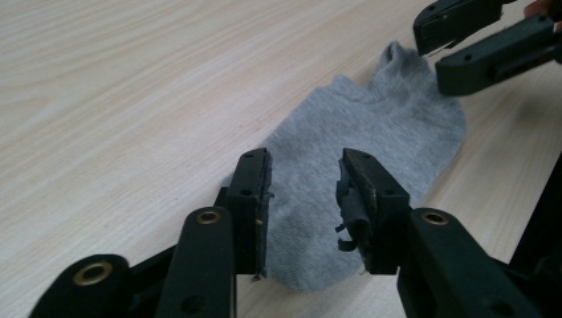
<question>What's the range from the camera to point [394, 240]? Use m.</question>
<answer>0.074 m</answer>
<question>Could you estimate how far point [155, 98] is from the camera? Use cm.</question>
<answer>17.1 cm</answer>
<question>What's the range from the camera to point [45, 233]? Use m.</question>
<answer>0.124 m</answer>
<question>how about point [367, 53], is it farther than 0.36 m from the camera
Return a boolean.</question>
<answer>false</answer>
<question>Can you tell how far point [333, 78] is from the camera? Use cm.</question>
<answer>19.5 cm</answer>
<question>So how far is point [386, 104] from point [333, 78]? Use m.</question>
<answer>0.039 m</answer>
